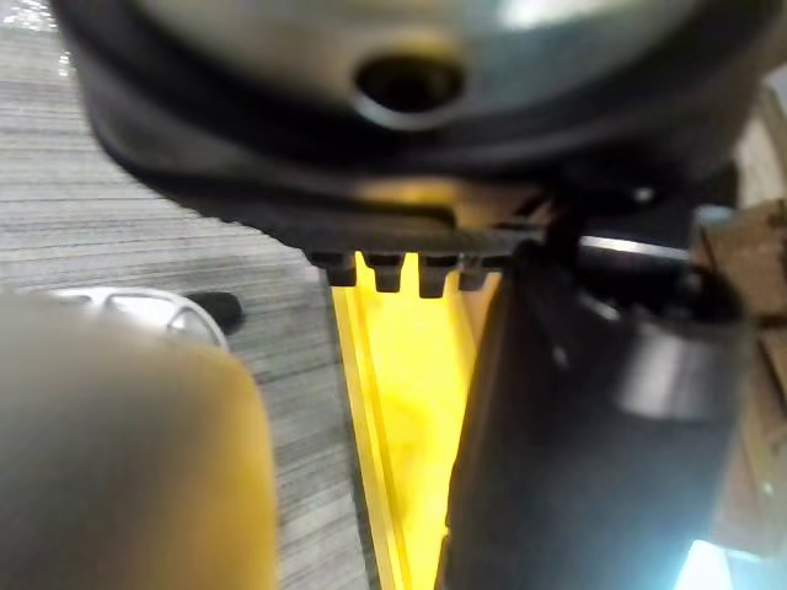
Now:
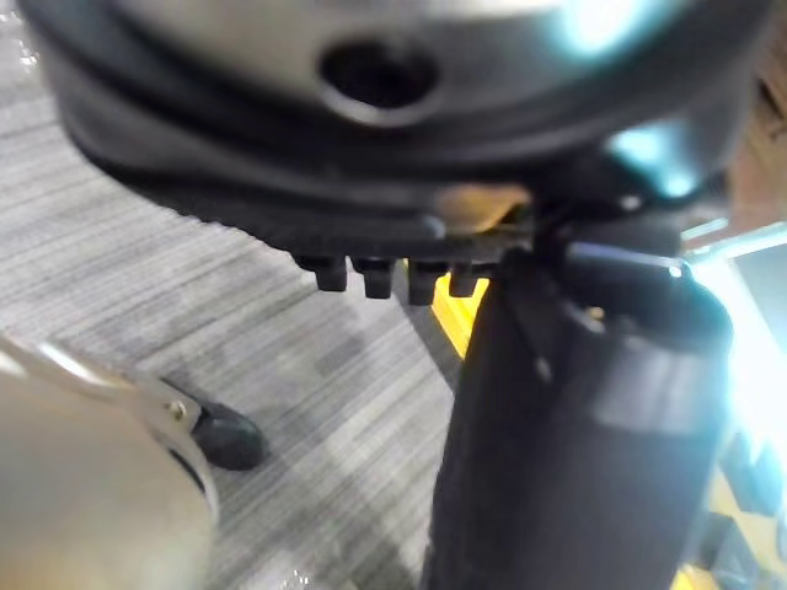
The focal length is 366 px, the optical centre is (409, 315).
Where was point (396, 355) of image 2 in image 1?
[273, 466]
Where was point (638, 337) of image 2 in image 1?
moved
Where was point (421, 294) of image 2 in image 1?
moved
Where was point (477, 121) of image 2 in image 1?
moved
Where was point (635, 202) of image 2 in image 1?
moved
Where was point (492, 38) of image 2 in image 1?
moved
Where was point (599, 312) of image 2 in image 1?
moved
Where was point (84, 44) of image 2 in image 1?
moved
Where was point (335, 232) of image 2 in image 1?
on the gripper
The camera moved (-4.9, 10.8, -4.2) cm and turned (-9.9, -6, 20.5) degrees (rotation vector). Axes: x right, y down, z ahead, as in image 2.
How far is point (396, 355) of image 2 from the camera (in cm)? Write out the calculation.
In image 1: (273, 466)
Lens distortion: small
Corrected for the turn = (273, 466) rotated by (9.9, 6, -20.5) degrees = (366, 422)
Shift in y = 422 - 355 = 67 px
Pixels from centre = 422 - 315 = 107 px
Depth = (focal length · move down - pixels from centre · move ahead) / shift = (366 · 10.8 - 107 · (-4.2)) / 67 = (3952.8 - (-449.4)) / 67 = 4402.2 / 67 = 65.7 cm
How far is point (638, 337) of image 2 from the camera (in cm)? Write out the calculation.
In image 1: it moved, so can't triangulate
Estimated depth ≈ 3.8 cm
